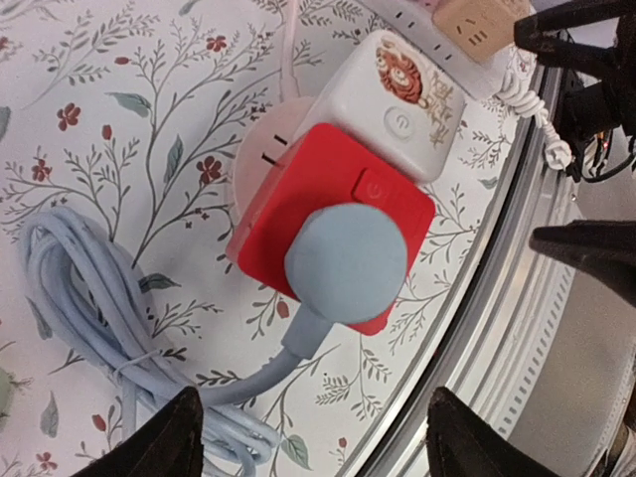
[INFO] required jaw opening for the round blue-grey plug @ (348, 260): 1.4 in
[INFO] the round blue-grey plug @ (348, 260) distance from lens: 3.8 in
